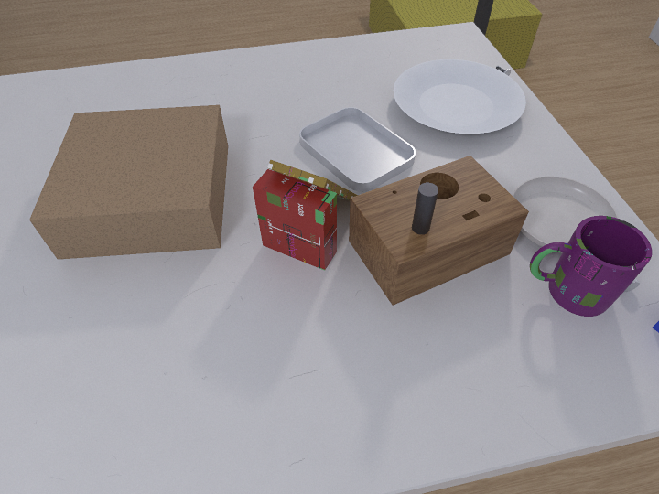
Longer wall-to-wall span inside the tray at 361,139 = 151 mm
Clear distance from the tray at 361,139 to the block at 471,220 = 68 mm
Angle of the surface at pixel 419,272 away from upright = 0 deg
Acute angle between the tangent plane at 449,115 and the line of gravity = 90 deg
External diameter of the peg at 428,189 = 19 mm
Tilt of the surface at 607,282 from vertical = 0 deg
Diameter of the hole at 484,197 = 14 mm
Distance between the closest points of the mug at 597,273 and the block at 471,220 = 39 mm
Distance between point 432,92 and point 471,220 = 362 mm
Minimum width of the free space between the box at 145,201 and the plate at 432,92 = 268 mm
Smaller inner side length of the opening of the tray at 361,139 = 111 mm
